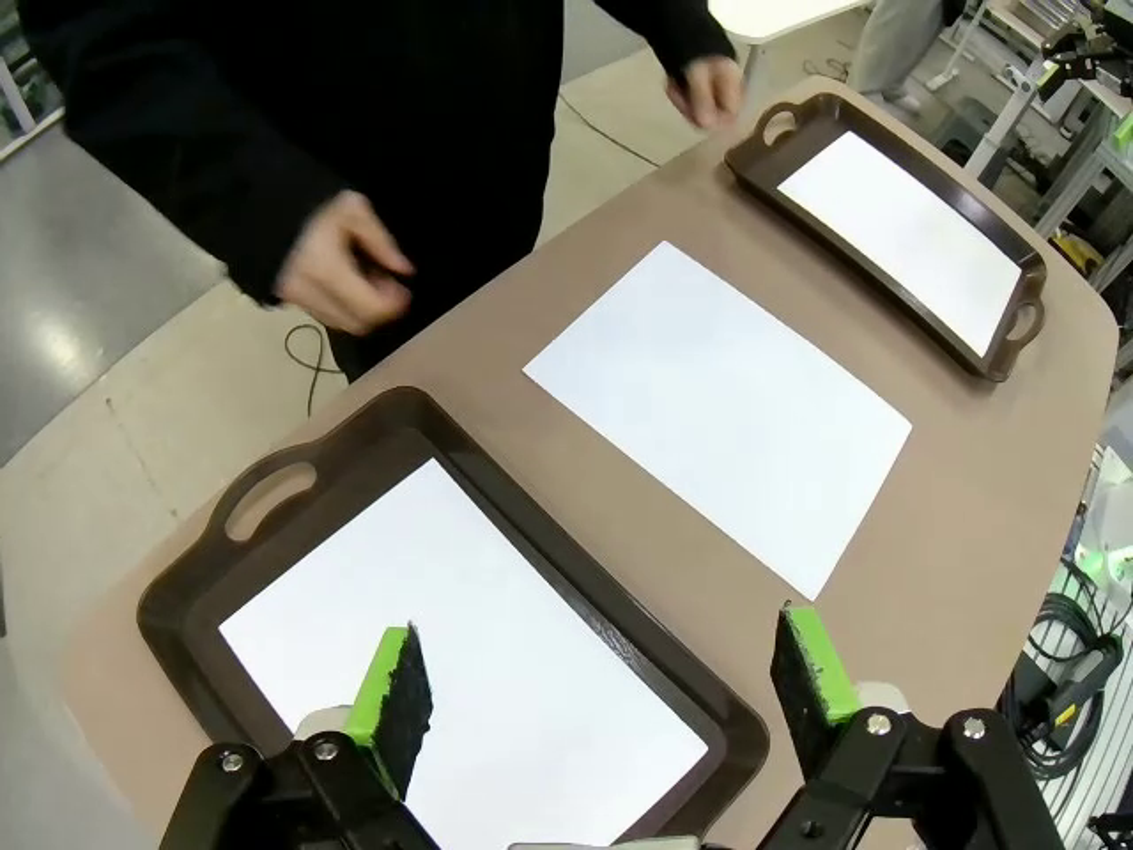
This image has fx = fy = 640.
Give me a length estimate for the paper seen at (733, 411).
approx. 11.8 in
